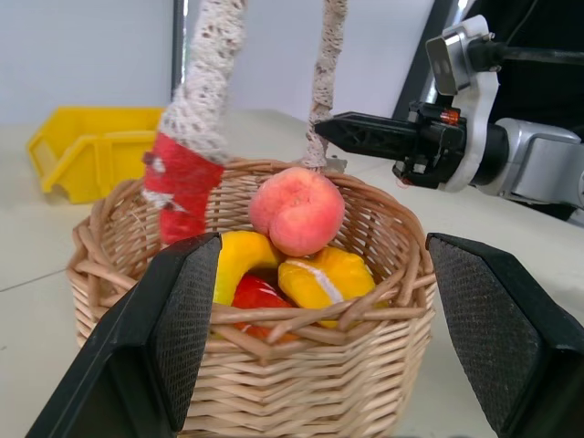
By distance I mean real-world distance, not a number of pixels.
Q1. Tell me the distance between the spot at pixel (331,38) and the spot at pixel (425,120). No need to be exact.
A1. Just about 83 millimeters.

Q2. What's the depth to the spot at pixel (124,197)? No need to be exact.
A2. 236 millimeters.

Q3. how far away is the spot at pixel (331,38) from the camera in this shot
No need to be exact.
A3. 224 millimeters.

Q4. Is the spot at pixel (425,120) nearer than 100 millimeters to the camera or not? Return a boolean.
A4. False

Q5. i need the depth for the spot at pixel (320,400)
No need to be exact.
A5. The camera is 159 millimeters from the spot at pixel (320,400).

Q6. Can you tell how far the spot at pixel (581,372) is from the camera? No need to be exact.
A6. About 56 millimeters from the camera.

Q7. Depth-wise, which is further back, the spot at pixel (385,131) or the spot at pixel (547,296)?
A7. I think the spot at pixel (385,131).

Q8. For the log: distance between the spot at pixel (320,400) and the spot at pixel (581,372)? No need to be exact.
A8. Close to 121 millimeters.

